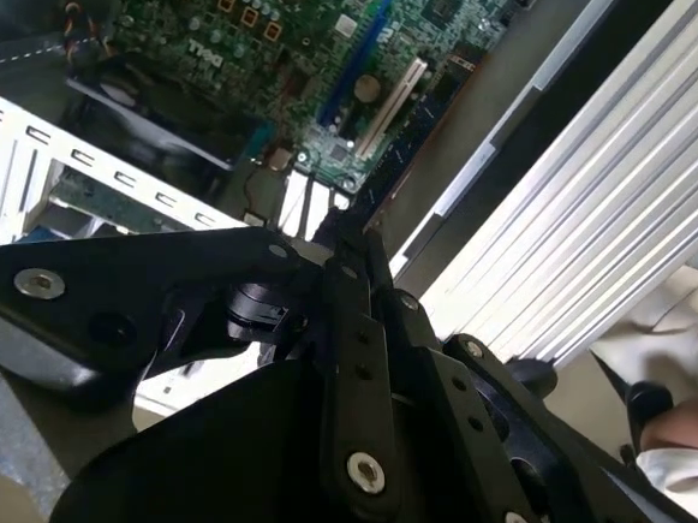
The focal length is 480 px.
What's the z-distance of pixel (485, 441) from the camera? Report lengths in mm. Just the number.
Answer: 78
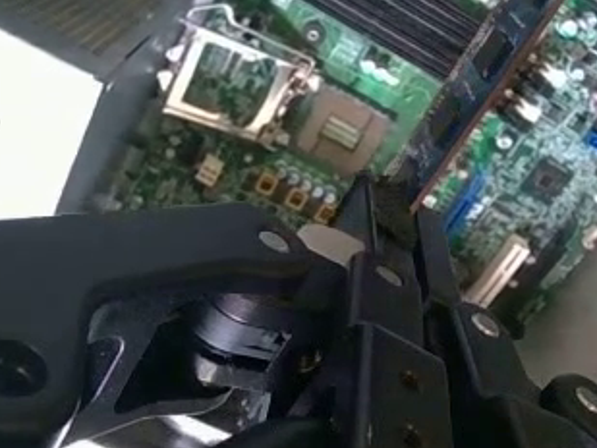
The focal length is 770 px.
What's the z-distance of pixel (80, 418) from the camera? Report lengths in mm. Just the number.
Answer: 90
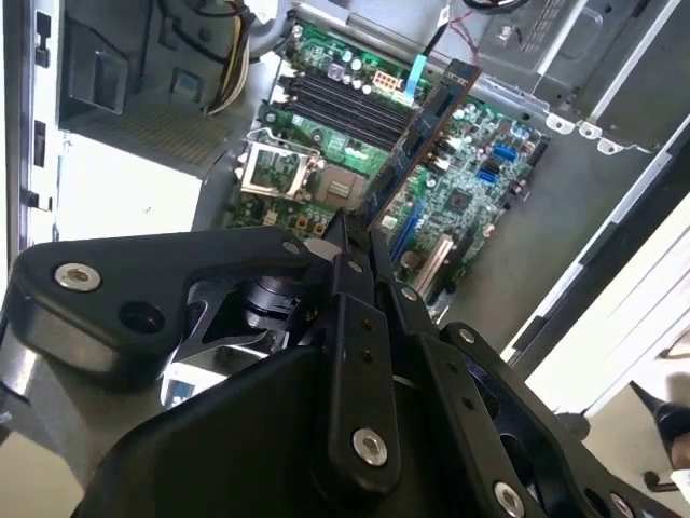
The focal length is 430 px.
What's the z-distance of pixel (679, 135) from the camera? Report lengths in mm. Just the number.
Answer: 226
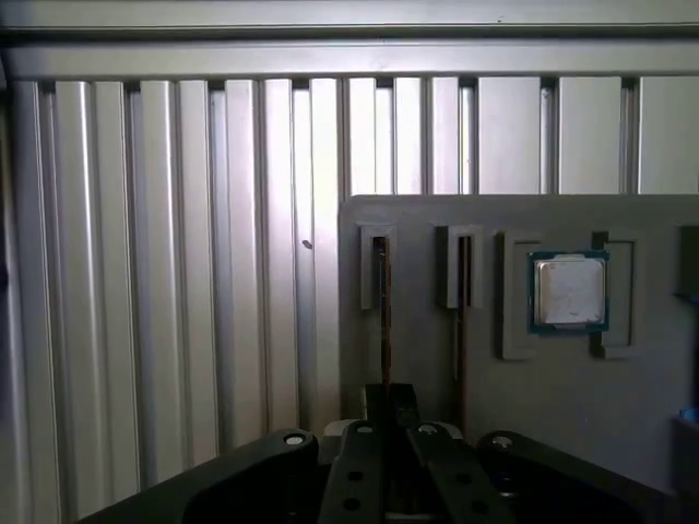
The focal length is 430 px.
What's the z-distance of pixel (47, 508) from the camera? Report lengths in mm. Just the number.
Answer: 211
